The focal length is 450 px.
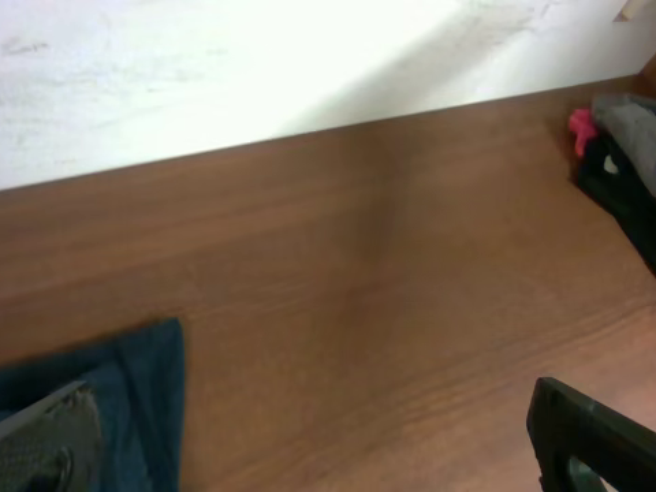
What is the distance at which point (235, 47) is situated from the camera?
0.492 metres

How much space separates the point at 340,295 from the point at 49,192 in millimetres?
365

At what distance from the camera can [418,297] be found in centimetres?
52.4

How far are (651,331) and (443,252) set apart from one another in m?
0.275

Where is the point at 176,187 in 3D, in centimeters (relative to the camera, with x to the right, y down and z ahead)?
(-18.9, -7.3, 55.0)

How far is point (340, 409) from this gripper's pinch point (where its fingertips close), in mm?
362

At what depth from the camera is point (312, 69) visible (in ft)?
1.846

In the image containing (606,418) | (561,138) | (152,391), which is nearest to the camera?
(606,418)

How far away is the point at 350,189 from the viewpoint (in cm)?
60.1

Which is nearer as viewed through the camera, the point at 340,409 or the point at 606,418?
the point at 606,418

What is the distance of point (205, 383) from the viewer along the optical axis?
0.423 meters

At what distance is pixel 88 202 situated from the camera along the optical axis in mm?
515

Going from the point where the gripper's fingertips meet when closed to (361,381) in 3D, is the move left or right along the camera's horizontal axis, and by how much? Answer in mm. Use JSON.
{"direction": "right", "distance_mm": 37}

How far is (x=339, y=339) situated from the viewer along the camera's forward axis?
0.475 metres

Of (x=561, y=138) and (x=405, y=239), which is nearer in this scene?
(x=405, y=239)

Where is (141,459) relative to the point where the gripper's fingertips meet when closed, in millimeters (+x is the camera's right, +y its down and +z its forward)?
(-148, 140, 259)

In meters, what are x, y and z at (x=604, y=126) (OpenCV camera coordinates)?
(0.444, -0.192, 0.717)

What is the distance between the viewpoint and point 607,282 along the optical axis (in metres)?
0.590

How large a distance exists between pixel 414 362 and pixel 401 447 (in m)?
0.088

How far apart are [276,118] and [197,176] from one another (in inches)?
5.29

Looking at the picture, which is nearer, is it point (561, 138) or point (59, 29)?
point (59, 29)

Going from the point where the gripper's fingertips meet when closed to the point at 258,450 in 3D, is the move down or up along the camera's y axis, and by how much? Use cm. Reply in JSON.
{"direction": "down", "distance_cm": 15.2}

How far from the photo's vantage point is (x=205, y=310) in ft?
1.526

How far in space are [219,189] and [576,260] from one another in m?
0.482

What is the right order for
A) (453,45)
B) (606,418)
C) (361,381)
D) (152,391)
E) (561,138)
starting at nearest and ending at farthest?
1. (606,418)
2. (152,391)
3. (361,381)
4. (453,45)
5. (561,138)

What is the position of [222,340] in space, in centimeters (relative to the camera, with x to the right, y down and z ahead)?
(-10.8, 9.7, 45.0)

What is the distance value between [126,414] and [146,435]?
25 millimetres
